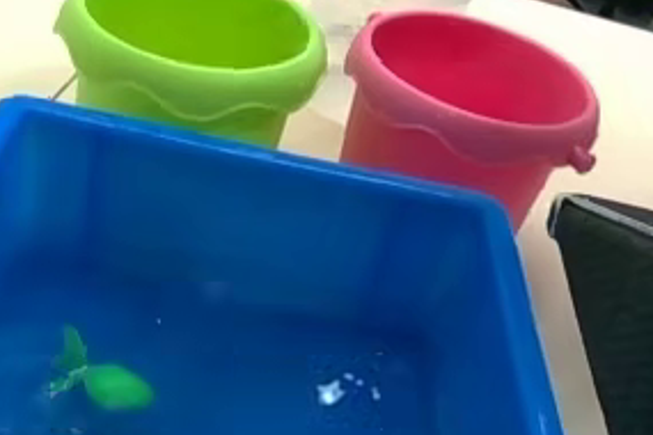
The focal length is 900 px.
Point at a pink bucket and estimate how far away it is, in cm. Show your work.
Position in the image: (496, 127)
Opposite edges: (346, 65), (592, 160)
Size in pixels = sqrt((592 - 346)^2 + (160 - 65)^2) = 264 px
Physical size: about 10.7 cm
Distance = focal length * physical size / size in pixels = 900 * 10.7 / 264 = 36.5 cm
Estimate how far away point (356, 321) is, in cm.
35.1
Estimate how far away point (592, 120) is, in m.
0.366
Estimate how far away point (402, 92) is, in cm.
36.4
